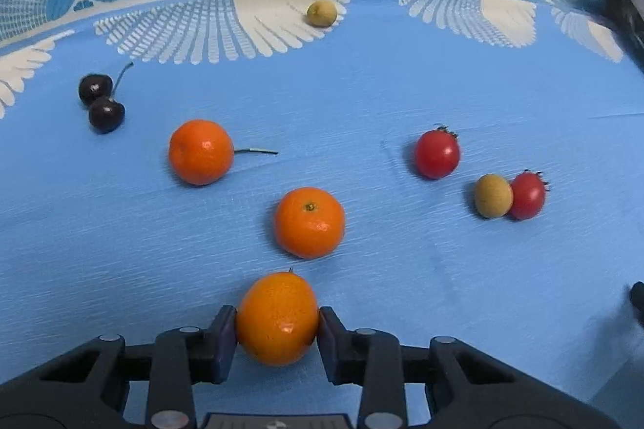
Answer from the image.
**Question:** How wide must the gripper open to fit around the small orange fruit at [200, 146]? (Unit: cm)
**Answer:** about 3.8 cm

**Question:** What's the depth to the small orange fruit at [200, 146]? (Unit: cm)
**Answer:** about 19.5 cm

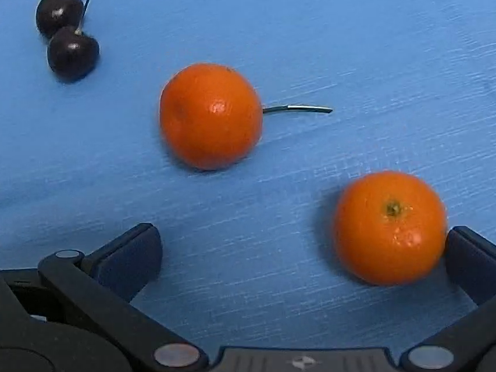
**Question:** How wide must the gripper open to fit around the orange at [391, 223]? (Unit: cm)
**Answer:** about 3.6 cm

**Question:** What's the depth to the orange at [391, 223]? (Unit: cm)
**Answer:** about 12.7 cm

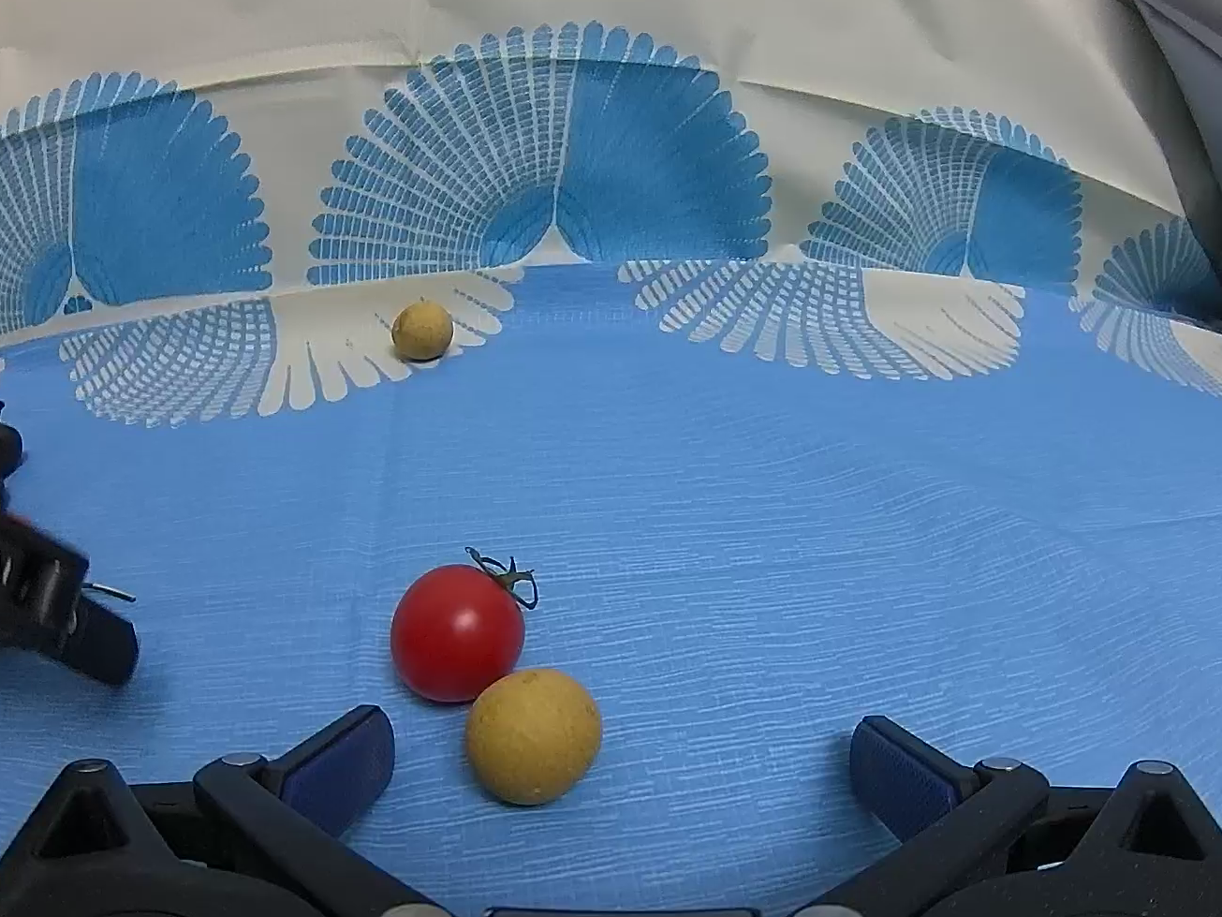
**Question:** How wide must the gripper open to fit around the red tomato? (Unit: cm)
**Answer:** about 3.0 cm

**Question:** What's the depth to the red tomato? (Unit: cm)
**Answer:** about 15.0 cm

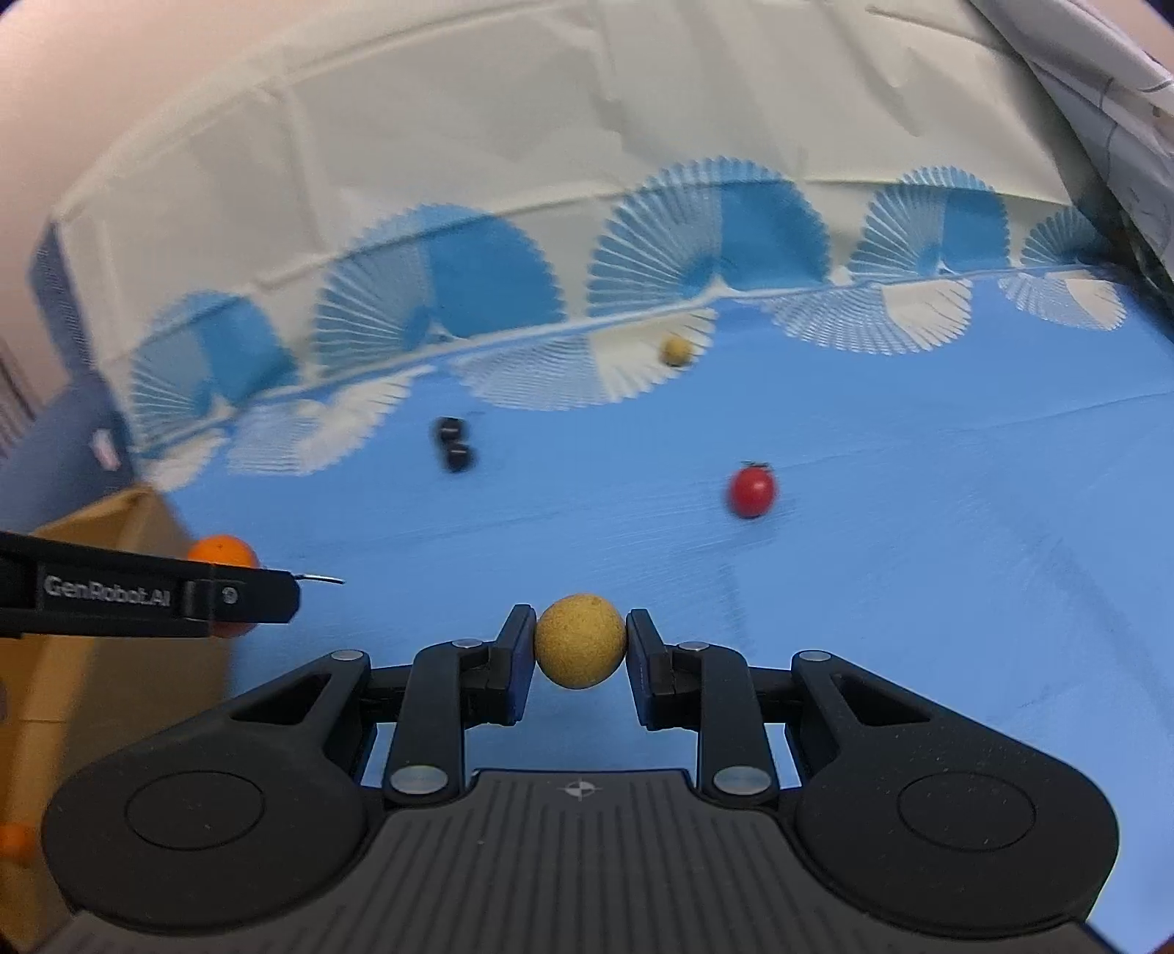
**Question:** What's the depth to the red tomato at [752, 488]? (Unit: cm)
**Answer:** about 34.1 cm

